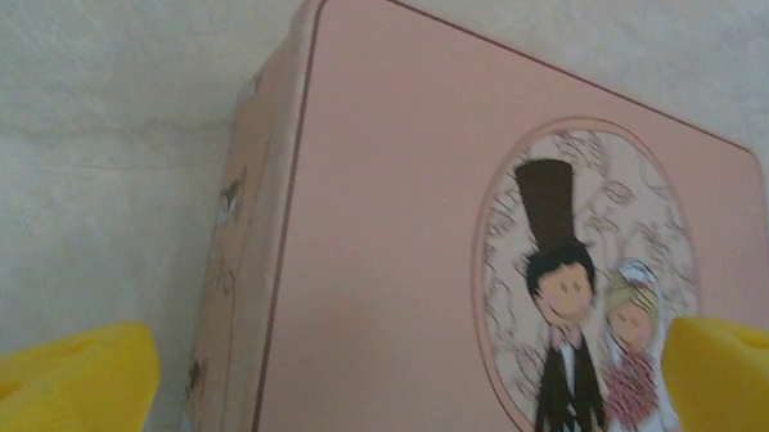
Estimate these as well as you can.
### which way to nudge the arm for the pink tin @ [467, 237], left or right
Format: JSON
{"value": "right"}

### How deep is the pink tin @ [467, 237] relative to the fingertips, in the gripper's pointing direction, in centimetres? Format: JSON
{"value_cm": 5.5}

